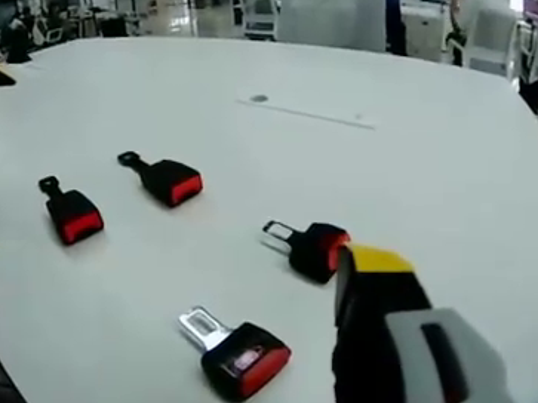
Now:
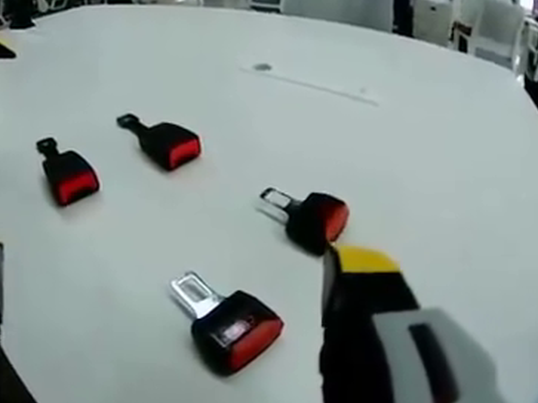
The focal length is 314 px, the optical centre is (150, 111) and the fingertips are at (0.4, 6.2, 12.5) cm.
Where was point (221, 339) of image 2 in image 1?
[231, 369]
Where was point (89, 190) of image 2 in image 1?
[94, 229]
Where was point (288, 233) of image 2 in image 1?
[291, 264]
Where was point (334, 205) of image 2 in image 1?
[335, 234]
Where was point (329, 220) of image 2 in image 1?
[331, 249]
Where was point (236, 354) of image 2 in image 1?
[246, 382]
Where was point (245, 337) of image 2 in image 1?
[254, 365]
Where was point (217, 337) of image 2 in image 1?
[226, 367]
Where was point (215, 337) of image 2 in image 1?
[225, 367]
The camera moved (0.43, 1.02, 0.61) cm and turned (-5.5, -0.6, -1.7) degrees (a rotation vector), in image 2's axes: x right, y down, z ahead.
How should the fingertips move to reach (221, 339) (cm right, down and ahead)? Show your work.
In image 1: (231, 369)
Lens distortion: too large to triangulate
Depth by eye ≈ 14.9 cm
Right of the camera ≈ 4.3 cm
Down from the camera ≈ 13.7 cm
From the fingertips = (right, down, depth) - fingertips = (4.3, 13.7, 14.9) - (0.4, 6.2, 12.5) = (3.9, 7.5, 2.4) cm
Between the fingers? no
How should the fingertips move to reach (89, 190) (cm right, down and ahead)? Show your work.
In image 1: (94, 229)
Lens distortion: small
With the camera's turn undone = (94, 229) rotated by (5.5, 0.6, 1.7) degrees = (96, 194)
Shift in x = 96 - 89 = 7 px, too small to triangulate
Depth by eye ≈ 32.3 cm
Right of the camera ≈ -6.5 cm
Down from the camera ≈ 8.4 cm
From the fingertips = (right, down, depth) - fingertips = (-6.5, 8.4, 32.3) - (0.4, 6.2, 12.5) = (-6.9, 2.2, 19.8) cm
Between the fingers? no
